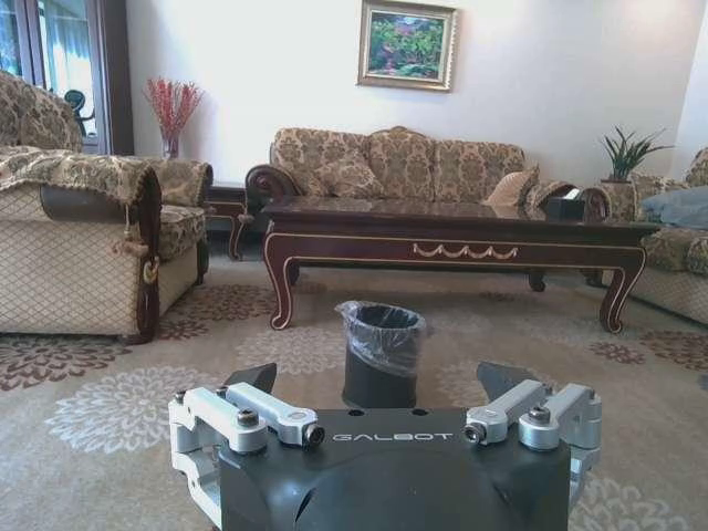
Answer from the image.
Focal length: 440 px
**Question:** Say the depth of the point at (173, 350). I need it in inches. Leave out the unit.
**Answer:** 62.1

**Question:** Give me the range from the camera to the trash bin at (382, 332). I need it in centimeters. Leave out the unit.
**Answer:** 117.4

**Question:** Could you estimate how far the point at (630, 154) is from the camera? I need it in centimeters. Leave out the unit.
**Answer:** 364.8

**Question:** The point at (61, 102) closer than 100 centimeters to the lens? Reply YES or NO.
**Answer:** NO

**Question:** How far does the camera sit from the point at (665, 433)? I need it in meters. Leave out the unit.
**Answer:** 1.226

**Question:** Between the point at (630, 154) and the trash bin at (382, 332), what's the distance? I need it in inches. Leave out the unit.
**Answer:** 138.6

